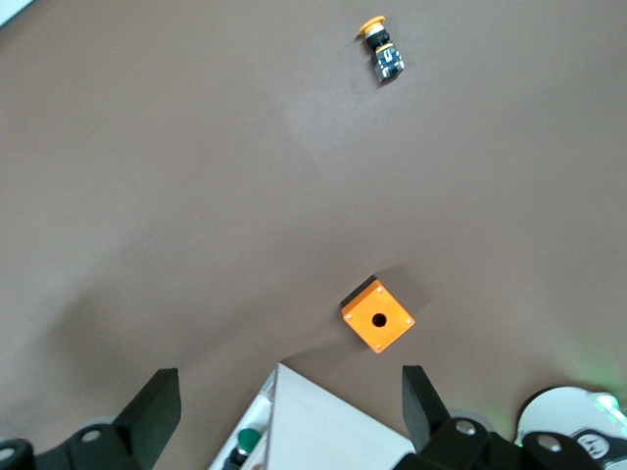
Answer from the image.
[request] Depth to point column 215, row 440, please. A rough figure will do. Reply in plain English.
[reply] 64 cm, roughly.
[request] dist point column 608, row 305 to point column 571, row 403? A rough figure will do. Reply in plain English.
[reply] It's about 17 cm.
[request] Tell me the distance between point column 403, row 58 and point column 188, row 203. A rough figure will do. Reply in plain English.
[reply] Just about 38 cm.
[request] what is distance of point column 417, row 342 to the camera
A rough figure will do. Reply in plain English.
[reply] About 62 cm.
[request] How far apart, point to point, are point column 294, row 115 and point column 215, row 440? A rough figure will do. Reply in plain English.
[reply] ~55 cm
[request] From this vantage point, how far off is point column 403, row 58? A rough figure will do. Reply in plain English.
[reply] Approximately 54 cm.
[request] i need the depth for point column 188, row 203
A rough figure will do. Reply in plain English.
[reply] About 57 cm.
